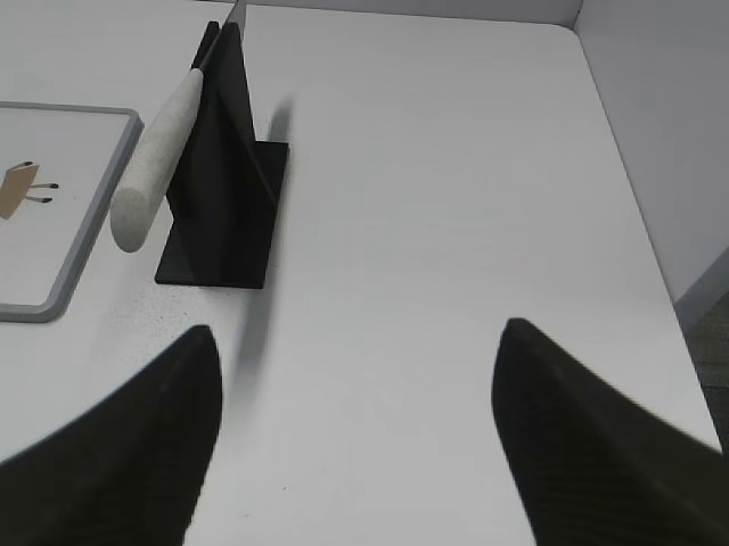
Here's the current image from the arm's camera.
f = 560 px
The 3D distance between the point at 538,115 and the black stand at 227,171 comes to 12.3in.
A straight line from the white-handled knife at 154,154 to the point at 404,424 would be 8.5in long.
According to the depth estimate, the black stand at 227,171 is 15.6in from the camera.
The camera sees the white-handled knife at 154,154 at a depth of 11.1in.
